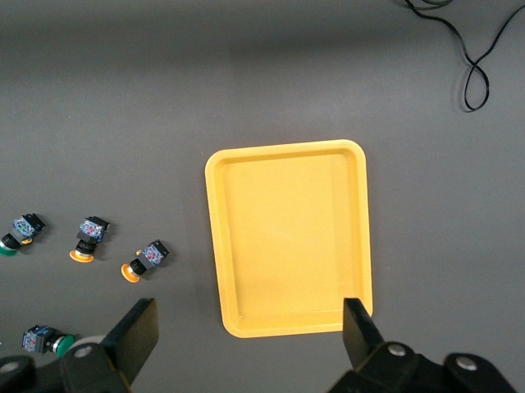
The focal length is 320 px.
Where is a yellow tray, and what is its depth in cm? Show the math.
Pixel: (289, 204)
Edge pixels: (283, 145), (299, 333)
Apparent span = sqrt((299 - 283)^2 + (333 - 145)^2) = 189 px
Actual span ≈ 33.4 cm
Depth = focal length * actual span / apparent span = 320 * 33.4 / 189 = 56.6 cm
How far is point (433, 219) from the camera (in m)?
0.563
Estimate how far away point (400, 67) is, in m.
0.531
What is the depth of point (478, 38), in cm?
52.3
